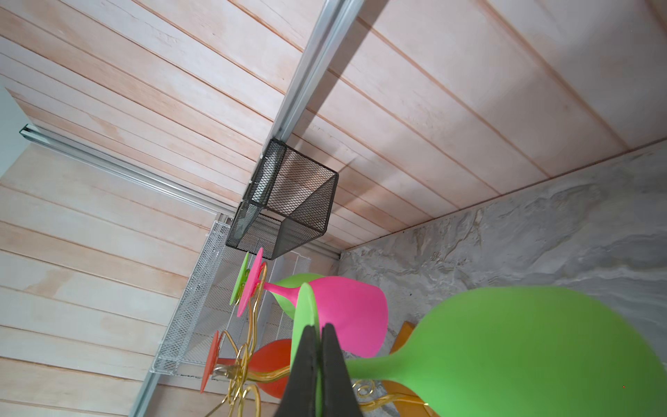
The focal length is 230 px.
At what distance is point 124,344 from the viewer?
58.4 centimetres

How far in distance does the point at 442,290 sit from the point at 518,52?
0.352 metres

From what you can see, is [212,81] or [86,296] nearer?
[212,81]

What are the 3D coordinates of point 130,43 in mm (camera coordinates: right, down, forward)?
(-289, -235, 359)

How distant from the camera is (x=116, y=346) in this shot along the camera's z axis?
577 mm

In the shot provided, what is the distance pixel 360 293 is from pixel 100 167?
2.607ft

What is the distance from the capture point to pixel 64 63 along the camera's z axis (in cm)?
42.7

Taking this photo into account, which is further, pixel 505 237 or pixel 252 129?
pixel 252 129

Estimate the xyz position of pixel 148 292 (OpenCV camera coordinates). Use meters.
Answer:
(-0.458, 0.223, 0.633)

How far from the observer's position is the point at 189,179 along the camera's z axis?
27.04 inches

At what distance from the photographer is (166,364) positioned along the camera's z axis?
589 millimetres

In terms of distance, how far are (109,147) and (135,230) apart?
224mm

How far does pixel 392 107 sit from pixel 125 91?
1.635 ft

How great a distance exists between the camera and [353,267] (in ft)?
2.414

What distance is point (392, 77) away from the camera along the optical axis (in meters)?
0.301

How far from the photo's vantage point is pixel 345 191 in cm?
54.9

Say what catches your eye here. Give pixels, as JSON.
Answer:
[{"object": "light-green wine glass", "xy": [523, 346]}]

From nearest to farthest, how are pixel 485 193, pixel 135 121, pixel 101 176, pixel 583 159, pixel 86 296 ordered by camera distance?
pixel 583 159, pixel 485 193, pixel 135 121, pixel 86 296, pixel 101 176
